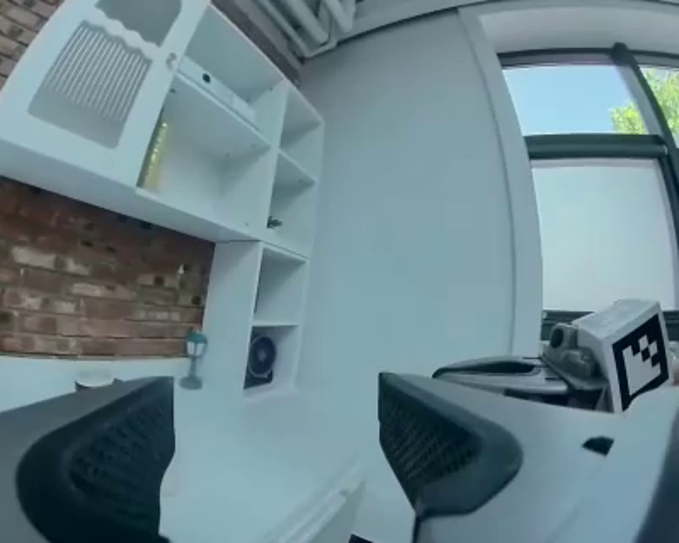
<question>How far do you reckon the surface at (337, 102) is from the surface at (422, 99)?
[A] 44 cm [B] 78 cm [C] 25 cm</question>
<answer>[A] 44 cm</answer>
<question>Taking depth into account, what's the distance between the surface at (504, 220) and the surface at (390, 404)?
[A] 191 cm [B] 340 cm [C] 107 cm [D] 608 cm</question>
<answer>[C] 107 cm</answer>
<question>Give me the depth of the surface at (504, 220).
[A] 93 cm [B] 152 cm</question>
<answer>[A] 93 cm</answer>
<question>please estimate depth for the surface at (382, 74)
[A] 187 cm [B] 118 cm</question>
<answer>[B] 118 cm</answer>
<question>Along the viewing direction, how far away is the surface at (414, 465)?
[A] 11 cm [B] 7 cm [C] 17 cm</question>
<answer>[B] 7 cm</answer>
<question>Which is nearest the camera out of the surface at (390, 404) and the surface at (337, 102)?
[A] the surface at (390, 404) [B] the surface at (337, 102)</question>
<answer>[A] the surface at (390, 404)</answer>
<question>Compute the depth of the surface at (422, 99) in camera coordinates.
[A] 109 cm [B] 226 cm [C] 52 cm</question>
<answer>[A] 109 cm</answer>
